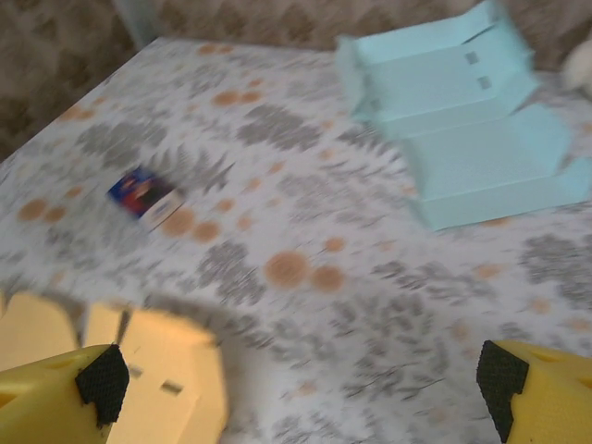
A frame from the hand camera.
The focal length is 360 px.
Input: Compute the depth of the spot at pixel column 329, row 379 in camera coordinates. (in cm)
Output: 28.4 centimeters.
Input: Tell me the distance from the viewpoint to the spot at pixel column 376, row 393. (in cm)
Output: 27.3 centimeters.
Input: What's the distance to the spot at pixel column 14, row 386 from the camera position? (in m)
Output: 0.069 meters.
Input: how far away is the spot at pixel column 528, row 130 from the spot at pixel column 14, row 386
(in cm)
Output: 47.9 centimeters.
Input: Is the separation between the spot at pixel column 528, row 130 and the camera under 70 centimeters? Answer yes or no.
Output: Yes.
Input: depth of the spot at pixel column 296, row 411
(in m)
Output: 0.274 meters.
